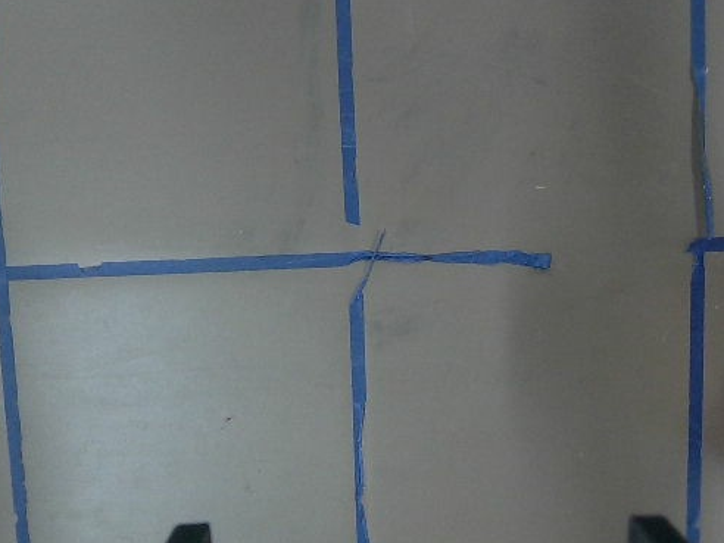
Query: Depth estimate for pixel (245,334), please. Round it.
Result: 47 cm
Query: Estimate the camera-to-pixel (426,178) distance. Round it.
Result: 47 cm
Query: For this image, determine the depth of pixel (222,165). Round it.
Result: 47 cm
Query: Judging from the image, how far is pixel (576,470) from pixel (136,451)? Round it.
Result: 31 cm
